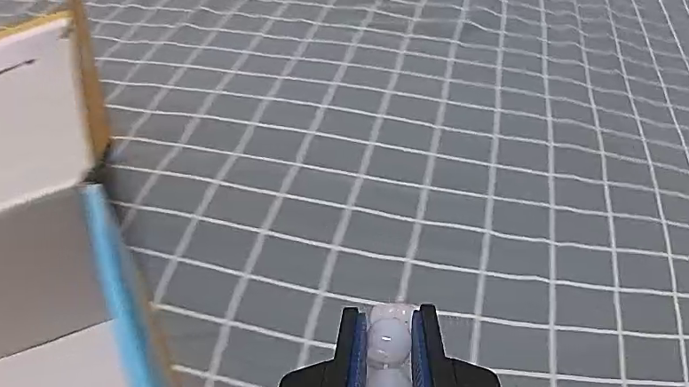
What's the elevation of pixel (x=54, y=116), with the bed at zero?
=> 24 mm
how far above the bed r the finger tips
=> 178 mm
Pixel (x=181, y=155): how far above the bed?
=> 0 mm
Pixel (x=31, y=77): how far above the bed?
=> 55 mm
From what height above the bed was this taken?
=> 298 mm
